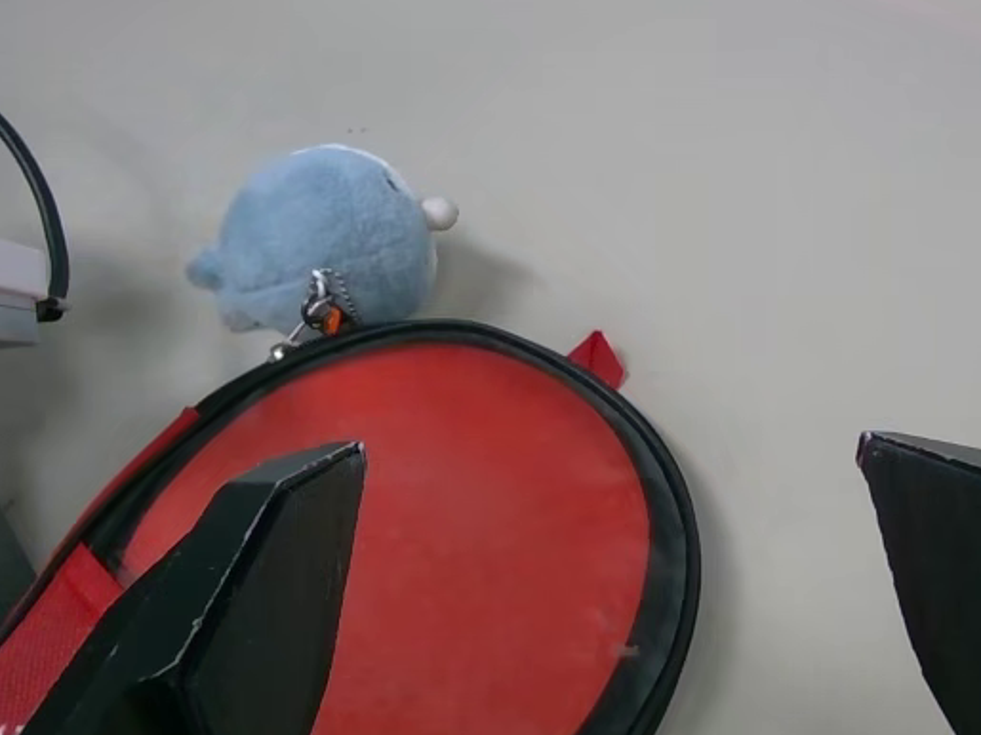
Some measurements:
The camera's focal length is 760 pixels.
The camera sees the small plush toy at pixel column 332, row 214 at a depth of 262 mm.
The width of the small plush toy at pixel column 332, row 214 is 74 mm.
